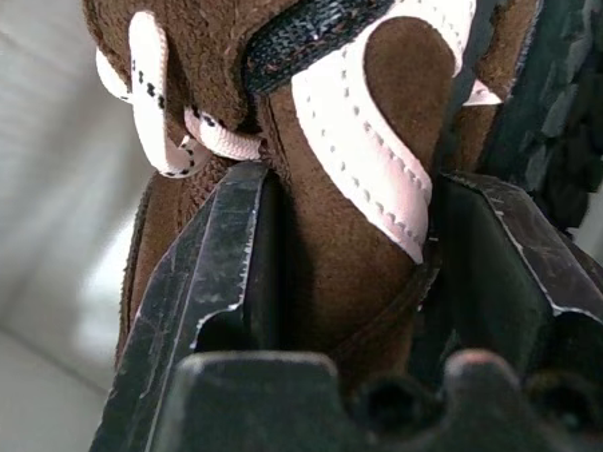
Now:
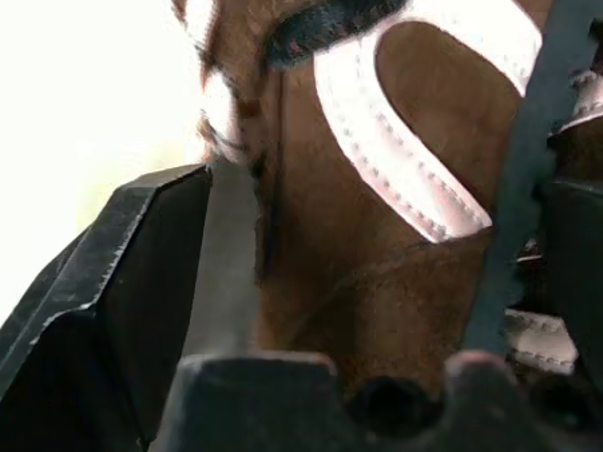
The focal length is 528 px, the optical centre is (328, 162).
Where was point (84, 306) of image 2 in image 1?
on the gripper
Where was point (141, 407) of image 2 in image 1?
on the gripper
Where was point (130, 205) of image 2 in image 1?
on the gripper
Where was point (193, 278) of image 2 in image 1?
on the gripper
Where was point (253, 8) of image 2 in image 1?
moved
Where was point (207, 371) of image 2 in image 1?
on the gripper
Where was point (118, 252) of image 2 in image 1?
on the gripper
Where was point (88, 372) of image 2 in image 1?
on the gripper
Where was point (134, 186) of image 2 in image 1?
on the gripper
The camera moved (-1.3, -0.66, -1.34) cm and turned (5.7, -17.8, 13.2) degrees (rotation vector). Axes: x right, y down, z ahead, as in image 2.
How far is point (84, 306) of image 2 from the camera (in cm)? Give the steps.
In image 1: it moves with the camera, so can't triangulate
Depth ≈ 5.7 cm
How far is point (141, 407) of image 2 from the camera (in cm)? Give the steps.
In image 1: it moves with the camera, so can't triangulate
Depth ≈ 6.6 cm
